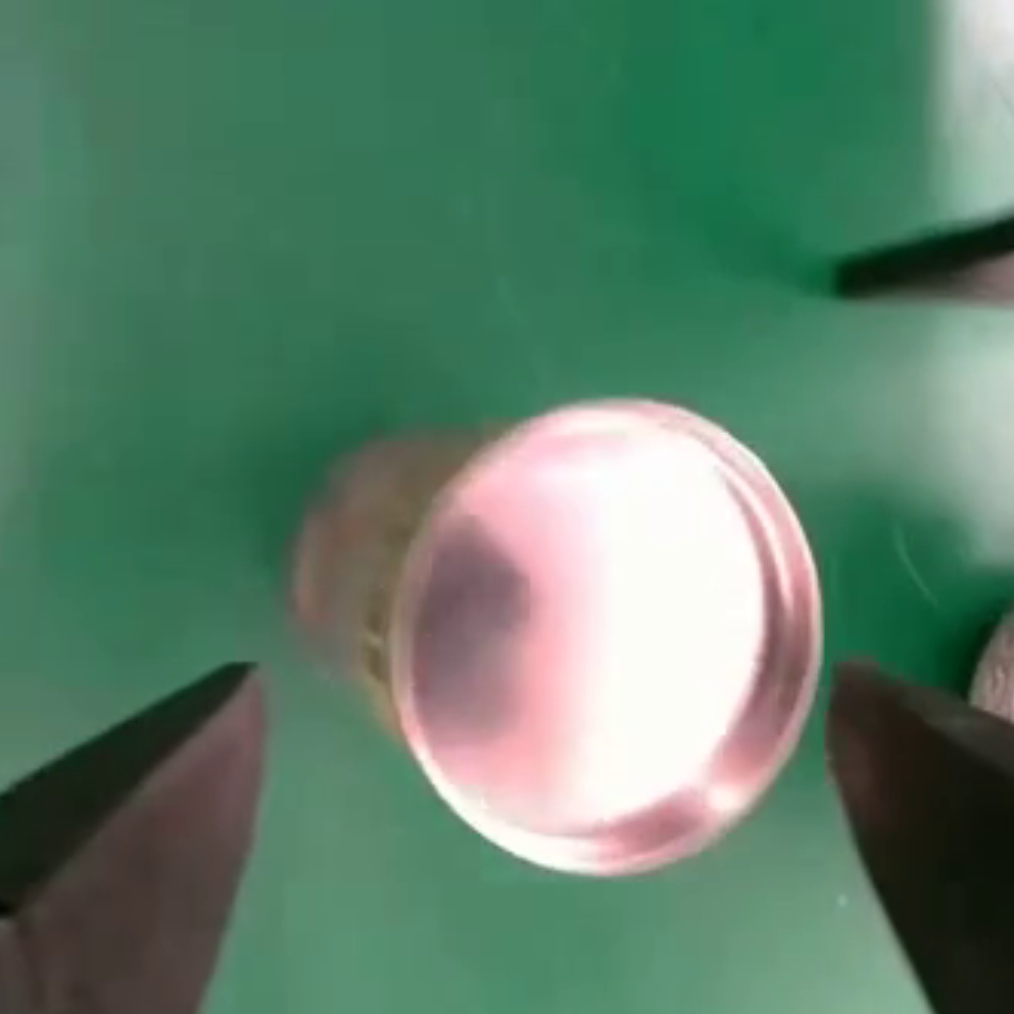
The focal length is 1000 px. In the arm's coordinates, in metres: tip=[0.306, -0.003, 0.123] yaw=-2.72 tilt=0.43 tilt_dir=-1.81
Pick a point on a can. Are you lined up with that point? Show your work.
Can: pixel (559, 586)
Where the gripper would land: (484, 672)
Offset right in the picture ~ 0.011 m
Offset up in the picture ~ 0.013 m
Picture right, in the arm's axes = (cos(yaw), sin(yaw)) = (cos(-2.72), sin(-2.72)) = (-0.912, -0.409)
Picture up, in the arm's axes = (-sin(yaw), cos(yaw)) = (0.409, -0.912)
Move = offset right * picture right + offset up * picture up = 0.011 * (-0.912, -0.409) + 0.013 * (0.409, -0.912) = (-0.005, -0.016) m
Goal = tip + move = (0.306, -0.003) + (-0.005, -0.016) = (0.301, -0.019) m
Length of the move = sqrt((-0.005)**2 + (-0.016)**2) = 0.017 m
Lined up (within 0.02 m)? 0.017 < 0.02, so yes
